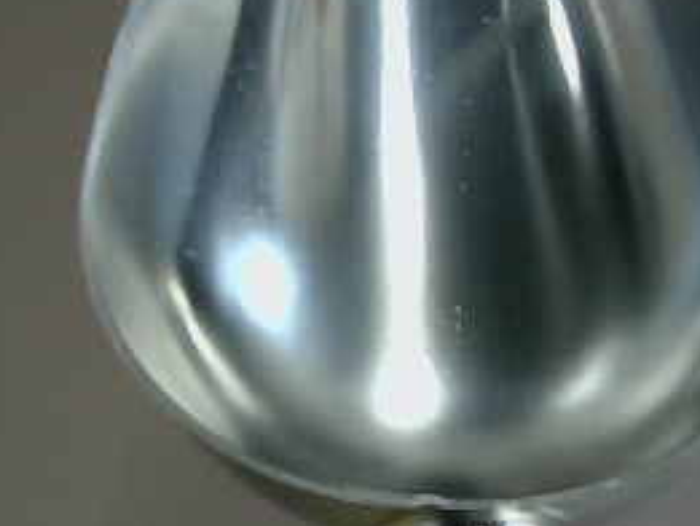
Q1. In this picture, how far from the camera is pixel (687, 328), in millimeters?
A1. about 152 millimeters

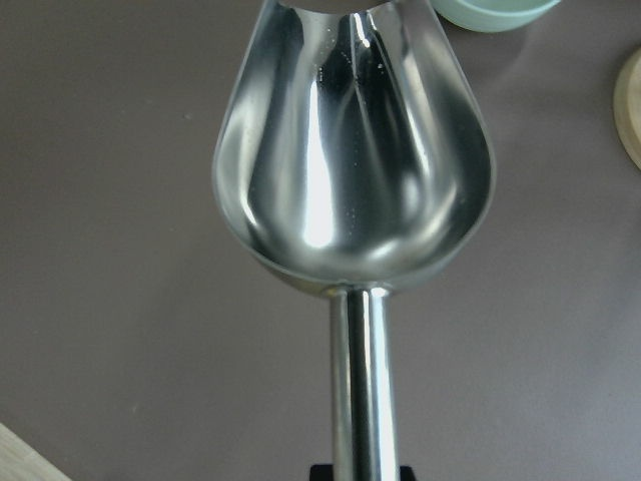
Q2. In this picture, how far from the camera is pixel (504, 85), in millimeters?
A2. about 393 millimeters

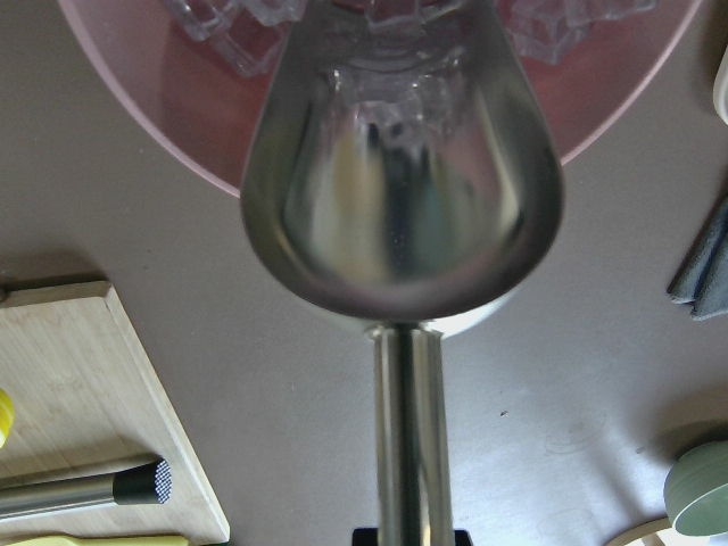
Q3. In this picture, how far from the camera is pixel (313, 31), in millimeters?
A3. about 153 millimeters

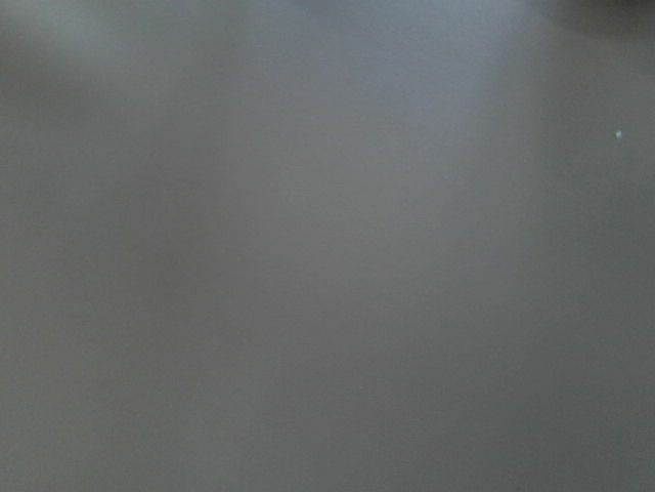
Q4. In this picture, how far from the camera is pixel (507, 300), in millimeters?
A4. about 316 millimeters

